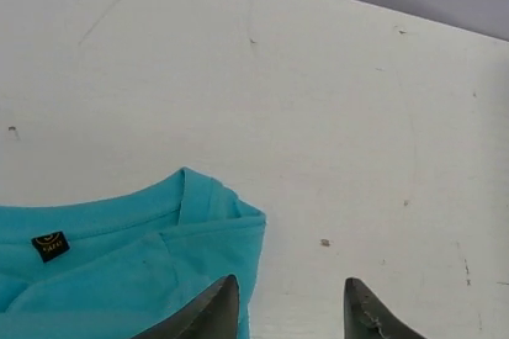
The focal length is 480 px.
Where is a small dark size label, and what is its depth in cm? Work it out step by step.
Pixel: (53, 244)
Endpoints: (38, 251), (65, 238)
Size in pixels = √((65 − 38)² + (251 − 238)²) = 30 px
True size ≈ 1.6 cm
Distance = focal length × true size ÷ size in pixels = 480 × 1.6 ÷ 30 = 25.6 cm
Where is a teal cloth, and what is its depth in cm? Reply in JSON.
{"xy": [4, 316], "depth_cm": 22.1}
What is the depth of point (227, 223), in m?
0.291
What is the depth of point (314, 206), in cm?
33.5
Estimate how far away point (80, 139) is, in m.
0.299
